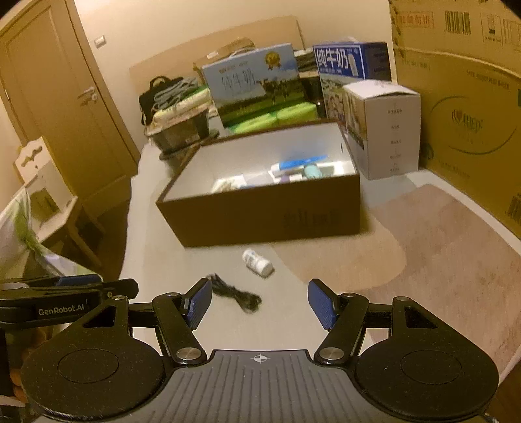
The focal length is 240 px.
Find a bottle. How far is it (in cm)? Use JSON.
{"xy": [258, 262], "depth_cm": 36.9}
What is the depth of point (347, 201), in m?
0.342
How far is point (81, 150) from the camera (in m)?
1.492
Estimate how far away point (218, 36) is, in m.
1.327
